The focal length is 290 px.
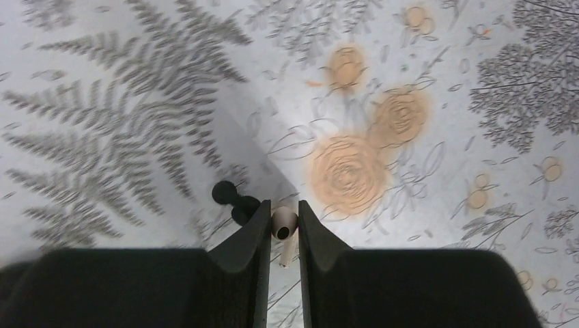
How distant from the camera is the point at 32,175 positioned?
0.477 ft

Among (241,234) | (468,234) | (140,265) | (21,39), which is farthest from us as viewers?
(468,234)

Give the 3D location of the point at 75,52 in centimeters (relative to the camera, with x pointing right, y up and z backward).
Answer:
(-10.4, 5.5, -13.9)

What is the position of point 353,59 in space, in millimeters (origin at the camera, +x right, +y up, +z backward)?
(32, 55, -151)

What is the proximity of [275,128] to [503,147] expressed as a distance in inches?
5.09

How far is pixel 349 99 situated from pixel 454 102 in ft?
0.192

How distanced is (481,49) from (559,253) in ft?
0.436

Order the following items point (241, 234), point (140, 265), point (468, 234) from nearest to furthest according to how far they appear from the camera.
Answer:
point (140, 265) → point (241, 234) → point (468, 234)

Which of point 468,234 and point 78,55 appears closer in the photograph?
point 78,55

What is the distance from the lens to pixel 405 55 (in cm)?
15.3

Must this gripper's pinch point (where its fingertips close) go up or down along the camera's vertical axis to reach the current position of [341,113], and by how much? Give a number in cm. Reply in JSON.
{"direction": "up", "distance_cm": 4.7}

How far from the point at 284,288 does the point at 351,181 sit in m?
0.071

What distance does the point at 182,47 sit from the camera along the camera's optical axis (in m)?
0.143

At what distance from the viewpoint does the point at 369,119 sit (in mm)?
156

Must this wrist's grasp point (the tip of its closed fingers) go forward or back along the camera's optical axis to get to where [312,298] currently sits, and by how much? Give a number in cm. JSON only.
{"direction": "back", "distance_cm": 7.3}

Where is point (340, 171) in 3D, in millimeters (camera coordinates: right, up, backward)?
(27, -3, -159)

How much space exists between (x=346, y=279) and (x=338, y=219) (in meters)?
0.121

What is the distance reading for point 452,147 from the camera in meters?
0.162

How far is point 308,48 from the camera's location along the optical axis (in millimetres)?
148

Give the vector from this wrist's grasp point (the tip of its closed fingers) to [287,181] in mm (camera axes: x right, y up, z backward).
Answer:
(1, 11, -8)

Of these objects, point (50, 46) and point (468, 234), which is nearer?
point (50, 46)

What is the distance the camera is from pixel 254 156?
6.04 inches

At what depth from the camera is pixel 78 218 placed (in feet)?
0.493

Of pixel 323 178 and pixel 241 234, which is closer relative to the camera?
pixel 241 234

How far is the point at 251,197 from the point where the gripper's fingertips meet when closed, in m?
0.020

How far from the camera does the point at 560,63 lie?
0.526 feet

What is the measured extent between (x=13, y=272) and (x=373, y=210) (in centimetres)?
18.3
